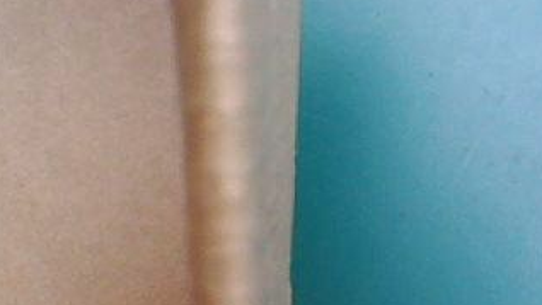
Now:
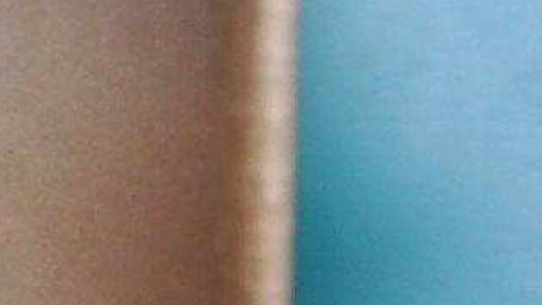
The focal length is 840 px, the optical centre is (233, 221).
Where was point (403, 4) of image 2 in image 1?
[481, 247]
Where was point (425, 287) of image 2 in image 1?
out of view
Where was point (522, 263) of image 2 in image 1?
out of view
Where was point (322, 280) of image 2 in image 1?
out of view
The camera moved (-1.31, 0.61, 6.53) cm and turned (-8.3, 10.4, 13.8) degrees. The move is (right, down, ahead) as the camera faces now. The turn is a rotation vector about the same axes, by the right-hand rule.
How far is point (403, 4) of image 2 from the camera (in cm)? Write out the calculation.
In image 1: (481, 247)
Lens distortion: small
With the camera's turn undone = (481, 247) rotated by (8.3, -10.4, -13.8) degrees = (309, 86)
Shift in x = 309 − 403 = -94 px
Pixels from centre = 309 − 233 = 76 px
Depth = (focal length × move right − pixels from centre × move ahead) ÷ shift = (840 × (-1.31) − 76 × 6.53) ÷ (-94) = (-1100.4 − 496.28) ÷ (-94) = -1596.68 ÷ (-94) = 17.0 cm
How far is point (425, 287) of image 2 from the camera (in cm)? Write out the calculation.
In image 1: out of view, so can't triangulate
Estimated depth ≈ 18.3 cm
